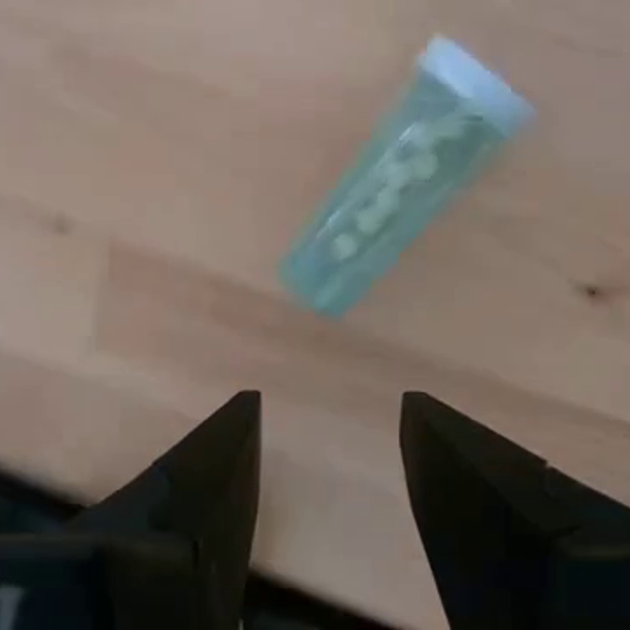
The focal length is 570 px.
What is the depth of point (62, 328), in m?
0.18
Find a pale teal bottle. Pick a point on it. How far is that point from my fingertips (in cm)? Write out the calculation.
Where the fingertips would meet: at (342, 413), depth ≈ 10.9 cm
Pale teal bottle: at (459, 112), depth ≈ 13.9 cm
Forward = object depth − fingertip depth = 13.9 − 10.9 = 3.0 cm
Right of the fingertips ≈ 3.2 cm
Down from the fingertips ≈ -6.8 cm
Total distance = √(forward² + right² + down²) = √(3.0² + 3.2² + (-6.8)²) = 8.1 cm
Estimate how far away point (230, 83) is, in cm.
14.9
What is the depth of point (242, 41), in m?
0.14
